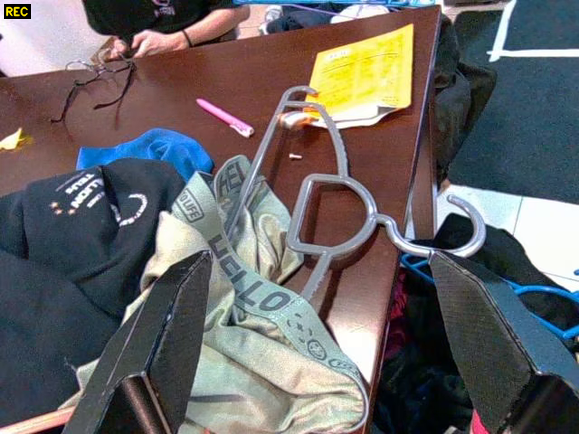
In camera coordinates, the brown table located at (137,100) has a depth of 24.1 inches.
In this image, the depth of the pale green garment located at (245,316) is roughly 9.6 inches.
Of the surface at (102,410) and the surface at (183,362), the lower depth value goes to the surface at (102,410).
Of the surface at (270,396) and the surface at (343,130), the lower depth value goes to the surface at (270,396).
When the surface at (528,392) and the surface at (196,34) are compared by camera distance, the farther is the surface at (196,34).
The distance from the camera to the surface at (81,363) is 9.1 inches.
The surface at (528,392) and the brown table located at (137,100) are 25.8 inches apart.
